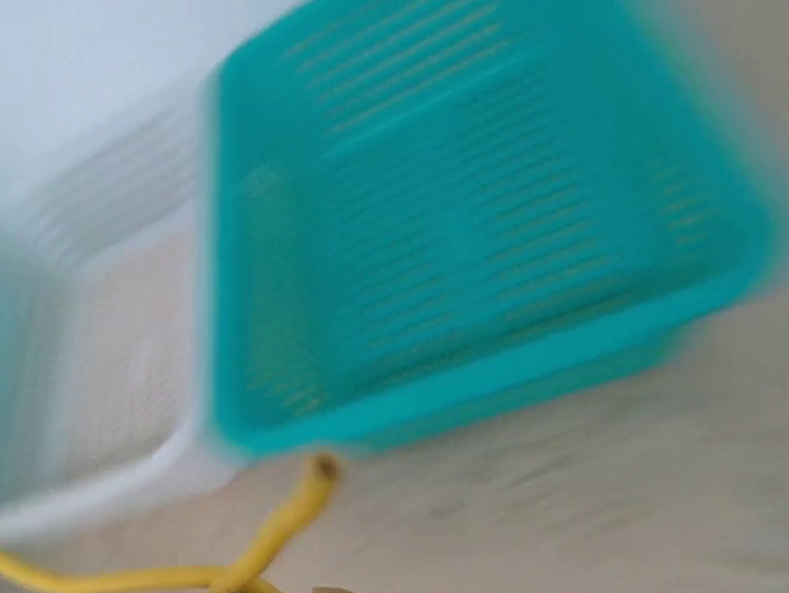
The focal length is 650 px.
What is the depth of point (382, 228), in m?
0.479
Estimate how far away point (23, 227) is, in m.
0.606
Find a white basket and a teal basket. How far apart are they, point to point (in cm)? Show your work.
White basket: at (58, 413), depth ≈ 56.0 cm
Teal basket: at (484, 199), depth ≈ 44.4 cm
Difference across the image ≈ 36.9 cm
Depth difference = 56.0 - 44.4 = 11.6 cm
Straight-line distance = sqrt(difference across the image^2 + depth difference^2) = sqrt(36.9^2 + 11.6^2) = 38.7 cm
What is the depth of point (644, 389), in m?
0.340
